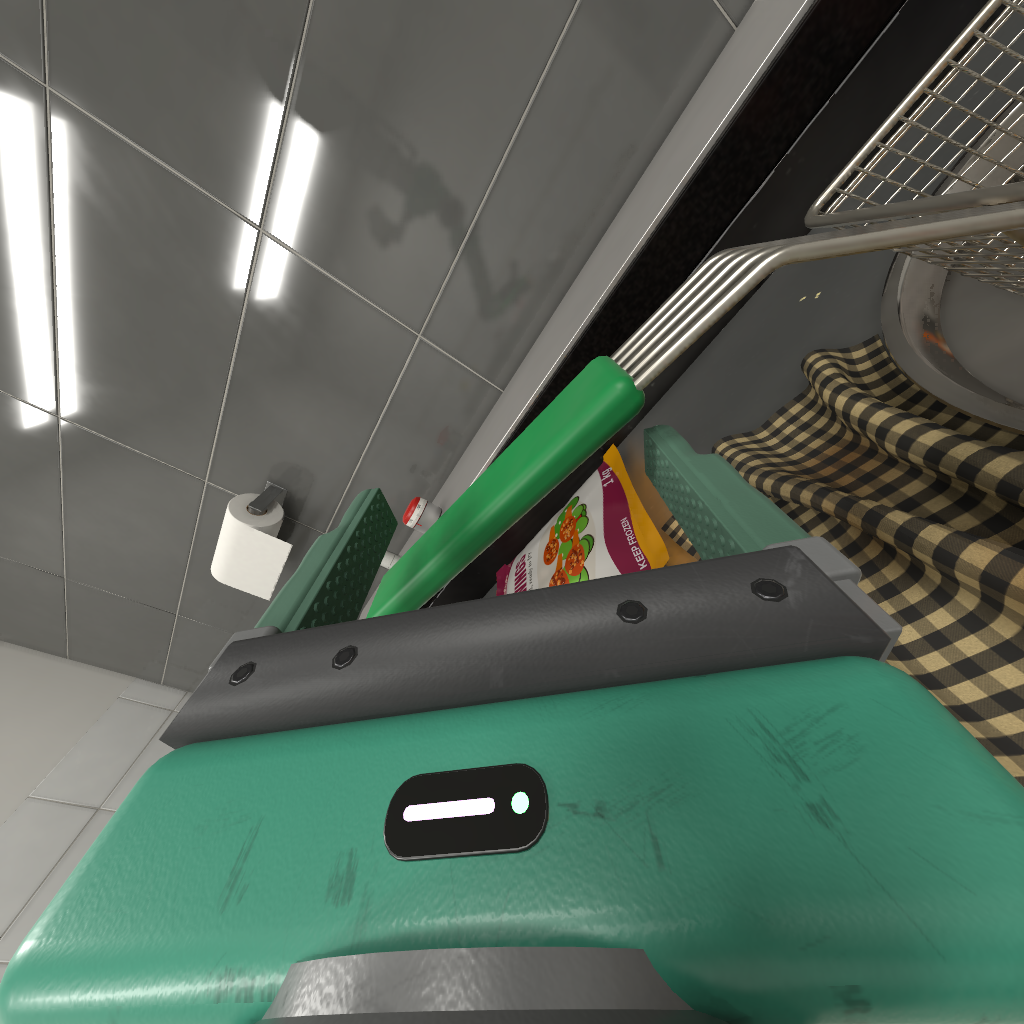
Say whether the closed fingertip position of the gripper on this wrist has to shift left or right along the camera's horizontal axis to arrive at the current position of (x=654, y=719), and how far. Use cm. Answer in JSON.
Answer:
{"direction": "right", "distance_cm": 1.8}

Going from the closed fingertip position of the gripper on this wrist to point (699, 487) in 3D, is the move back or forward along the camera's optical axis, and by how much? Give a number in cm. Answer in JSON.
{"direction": "back", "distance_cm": 5.1}

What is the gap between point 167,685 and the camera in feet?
4.678

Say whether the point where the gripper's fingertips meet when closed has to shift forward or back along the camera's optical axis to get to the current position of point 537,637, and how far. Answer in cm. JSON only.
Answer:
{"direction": "back", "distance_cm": 9.4}

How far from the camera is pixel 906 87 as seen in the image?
347mm

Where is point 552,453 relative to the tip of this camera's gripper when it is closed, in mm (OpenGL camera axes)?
(15, 7, 25)

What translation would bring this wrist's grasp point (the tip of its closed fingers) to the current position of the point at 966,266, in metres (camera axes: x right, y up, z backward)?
(0.234, 0.112, -0.034)

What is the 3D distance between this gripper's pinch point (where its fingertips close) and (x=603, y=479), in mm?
368

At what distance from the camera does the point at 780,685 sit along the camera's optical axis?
0.144 ft

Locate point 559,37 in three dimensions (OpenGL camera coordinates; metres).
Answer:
(0.067, 0.671, -0.511)

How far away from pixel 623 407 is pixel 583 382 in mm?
26

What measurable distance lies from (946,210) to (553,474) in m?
0.175

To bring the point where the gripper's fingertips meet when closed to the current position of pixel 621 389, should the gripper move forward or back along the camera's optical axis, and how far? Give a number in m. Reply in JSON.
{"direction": "back", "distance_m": 0.038}

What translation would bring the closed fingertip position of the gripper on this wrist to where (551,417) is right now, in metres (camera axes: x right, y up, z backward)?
(0.016, 0.023, 0.011)

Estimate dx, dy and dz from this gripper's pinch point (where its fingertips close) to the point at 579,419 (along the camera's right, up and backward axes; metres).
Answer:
(0.023, 0.017, 0.031)

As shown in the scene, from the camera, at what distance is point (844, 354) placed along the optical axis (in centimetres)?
28.9

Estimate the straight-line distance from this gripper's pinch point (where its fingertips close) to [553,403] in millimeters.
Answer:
36

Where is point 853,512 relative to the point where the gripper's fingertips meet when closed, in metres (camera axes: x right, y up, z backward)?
(0.196, -0.014, -0.055)

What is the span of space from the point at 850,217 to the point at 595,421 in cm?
17.6

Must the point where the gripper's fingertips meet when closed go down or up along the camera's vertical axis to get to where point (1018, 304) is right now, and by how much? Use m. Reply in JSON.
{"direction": "up", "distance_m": 0.109}
